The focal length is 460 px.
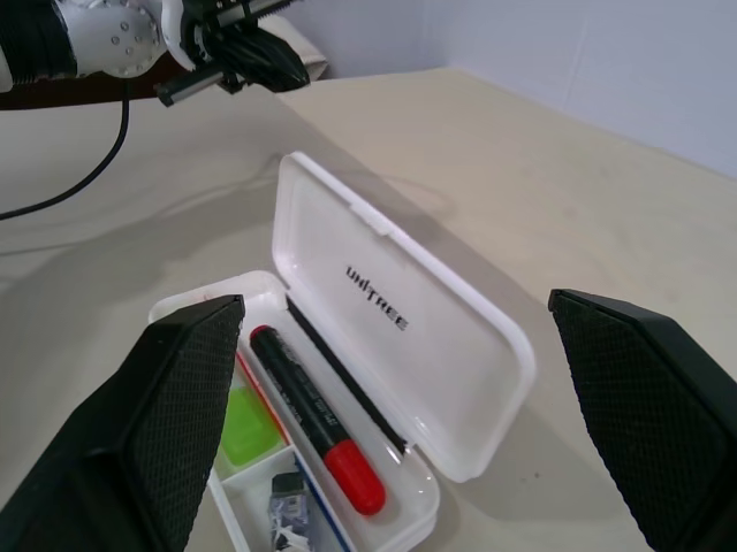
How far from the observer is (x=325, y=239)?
286mm

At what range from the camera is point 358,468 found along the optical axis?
0.745 ft

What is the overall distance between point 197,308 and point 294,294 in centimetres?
24.2

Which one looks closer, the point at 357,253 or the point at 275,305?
the point at 357,253

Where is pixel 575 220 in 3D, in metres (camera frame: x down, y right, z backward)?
(-0.059, 0.226, -0.482)

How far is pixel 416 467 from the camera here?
0.797 ft

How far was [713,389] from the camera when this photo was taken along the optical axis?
61 mm

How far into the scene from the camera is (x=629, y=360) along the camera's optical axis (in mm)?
73

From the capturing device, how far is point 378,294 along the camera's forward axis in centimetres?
25.4

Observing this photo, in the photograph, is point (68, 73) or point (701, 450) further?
point (68, 73)

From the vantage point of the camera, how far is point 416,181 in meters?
0.540

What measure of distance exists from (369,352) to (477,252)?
19.4 centimetres

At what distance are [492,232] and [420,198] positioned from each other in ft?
0.306

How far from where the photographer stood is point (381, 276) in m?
0.247

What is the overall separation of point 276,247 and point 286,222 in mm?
22

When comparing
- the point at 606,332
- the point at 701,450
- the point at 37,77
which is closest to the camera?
the point at 701,450

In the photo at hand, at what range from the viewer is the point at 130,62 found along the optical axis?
1.047 feet

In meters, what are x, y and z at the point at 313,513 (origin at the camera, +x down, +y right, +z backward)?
(0.116, -0.024, -0.220)

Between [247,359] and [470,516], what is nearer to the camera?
[470,516]

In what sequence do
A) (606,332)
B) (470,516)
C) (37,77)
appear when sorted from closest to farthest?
(606,332), (470,516), (37,77)

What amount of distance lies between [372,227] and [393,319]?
52mm

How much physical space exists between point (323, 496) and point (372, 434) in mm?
47

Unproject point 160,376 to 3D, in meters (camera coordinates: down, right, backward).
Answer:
(0.014, -0.029, -0.064)
